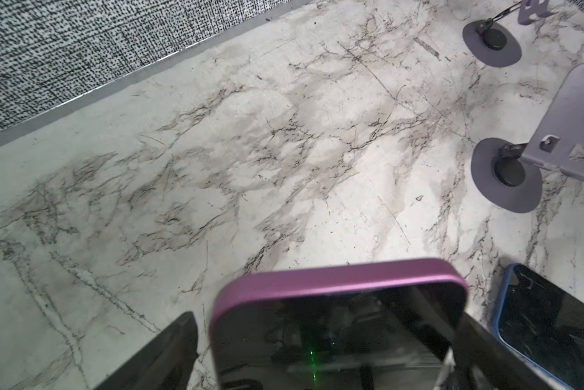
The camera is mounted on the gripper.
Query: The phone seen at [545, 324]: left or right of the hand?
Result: Right.
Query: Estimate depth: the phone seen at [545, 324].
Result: 22.7 centimeters.
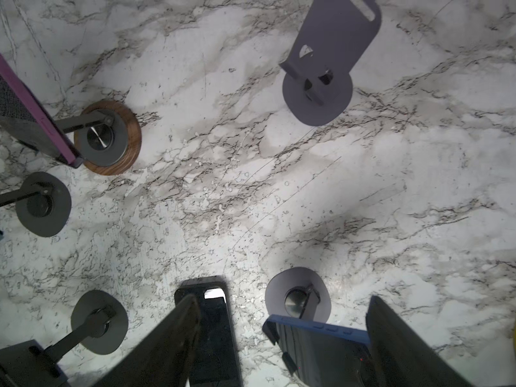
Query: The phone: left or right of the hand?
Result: Left.
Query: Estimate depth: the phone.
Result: 28.7 centimeters.
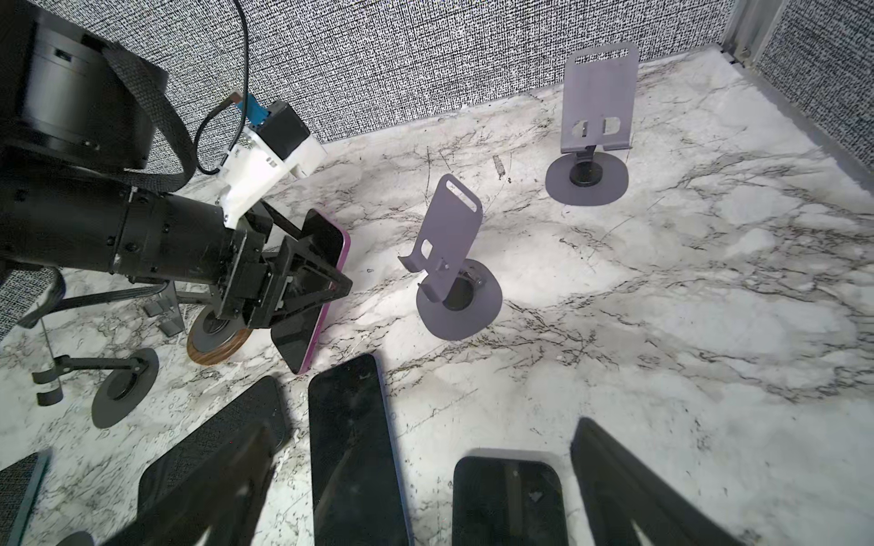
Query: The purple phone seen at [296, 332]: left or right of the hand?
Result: Left.
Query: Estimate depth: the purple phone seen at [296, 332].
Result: 29.8 centimeters.
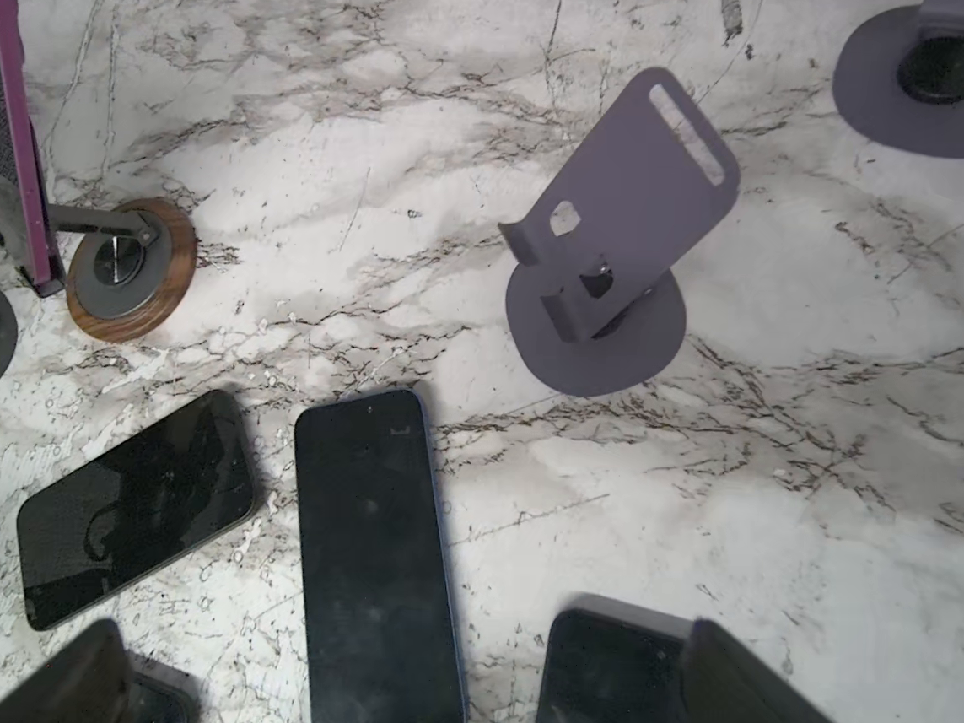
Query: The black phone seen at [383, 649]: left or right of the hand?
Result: Left.
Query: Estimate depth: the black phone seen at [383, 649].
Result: 25.6 centimeters.
